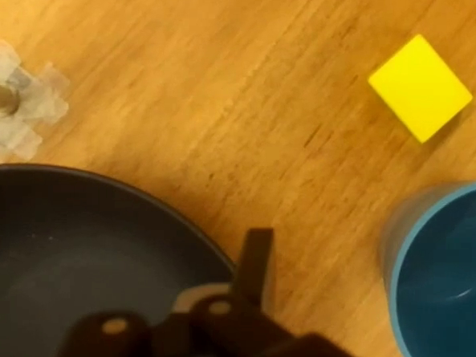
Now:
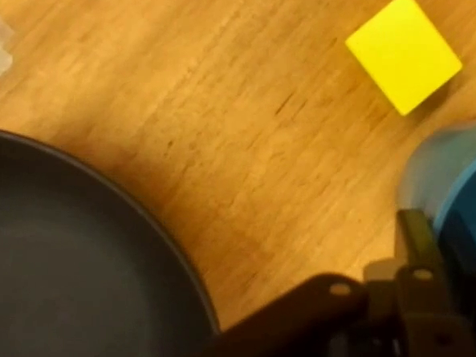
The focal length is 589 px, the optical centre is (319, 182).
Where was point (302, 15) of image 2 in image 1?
[325, 57]
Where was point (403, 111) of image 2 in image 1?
[421, 139]
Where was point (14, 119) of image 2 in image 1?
[70, 158]
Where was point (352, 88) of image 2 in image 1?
[373, 120]
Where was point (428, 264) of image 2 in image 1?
on the gripper
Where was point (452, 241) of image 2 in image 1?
on the gripper
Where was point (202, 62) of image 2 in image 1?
[238, 102]
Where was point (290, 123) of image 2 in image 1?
[317, 154]
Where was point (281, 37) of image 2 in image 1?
[307, 77]
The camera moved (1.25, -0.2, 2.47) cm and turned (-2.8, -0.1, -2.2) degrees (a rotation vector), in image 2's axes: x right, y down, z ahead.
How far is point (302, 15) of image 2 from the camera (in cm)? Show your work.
Same point in image 1: (325, 57)
Lens distortion: small
With the camera's turn undone = (325, 57) rotated by (2.8, 0.1, 2.2) degrees = (332, 27)
Disparity in x = 332 − 302 = 30 px
Pixels from centre = 332 − 319 = 13 px
Depth = (focal length × move right − pixels from centre × move ahead) ÷ disparity = (589 × 1.25 − 13 × 2.47) ÷ 30 = (736.25 − 32.11) ÷ 30 = 704.14 ÷ 30 = 23.5 cm
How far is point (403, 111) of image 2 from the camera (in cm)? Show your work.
Same point in image 1: (421, 139)
Lens distortion: small
With the camera's turn undone = (421, 139) rotated by (2.8, 0.1, 2.2) degrees = (425, 114)
Disparity in x = 425 − 403 = 22 px
Pixels from centre = 425 − 319 = 106 px
Depth = (focal length × move right − pixels from centre × move ahead) ÷ disparity = (589 × 1.25 − 106 × 2.47) ÷ 22 = (736.25 − 261.82) ÷ 22 = 474.43 ÷ 22 = 21.6 cm
